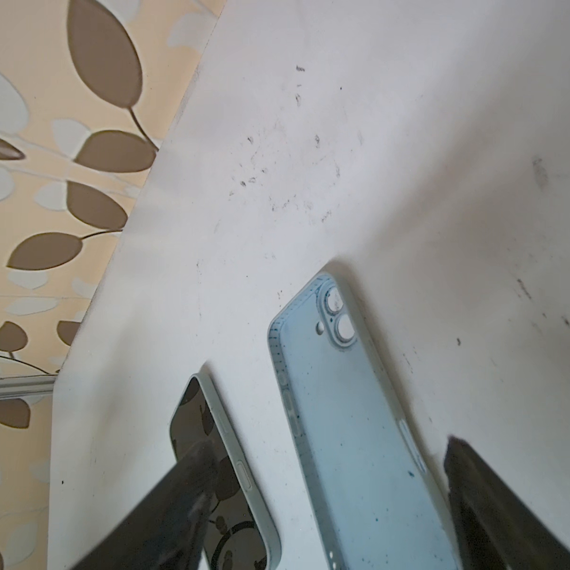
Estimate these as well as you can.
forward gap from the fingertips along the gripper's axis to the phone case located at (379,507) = 3.3 centimeters
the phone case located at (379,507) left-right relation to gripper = right
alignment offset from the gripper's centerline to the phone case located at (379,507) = 2.6 centimeters to the right, 7.8 centimeters down
